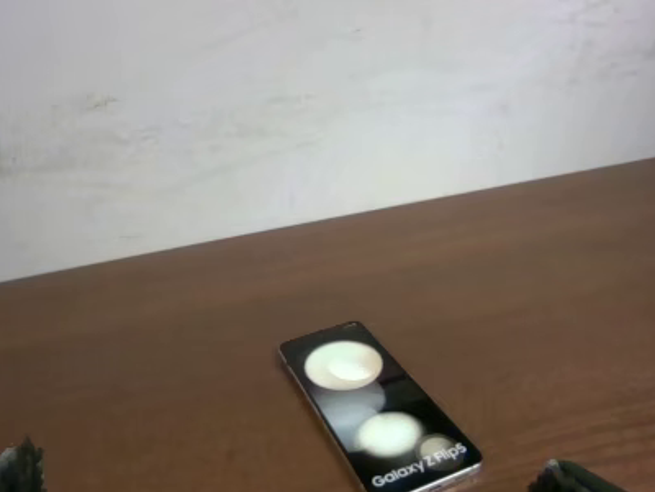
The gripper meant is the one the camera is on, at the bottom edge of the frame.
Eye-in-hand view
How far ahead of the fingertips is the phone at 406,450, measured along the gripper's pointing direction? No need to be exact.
Approx. 7 inches
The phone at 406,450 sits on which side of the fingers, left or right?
Right
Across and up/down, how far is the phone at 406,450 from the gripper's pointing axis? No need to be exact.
Right 3 inches and down 6 inches
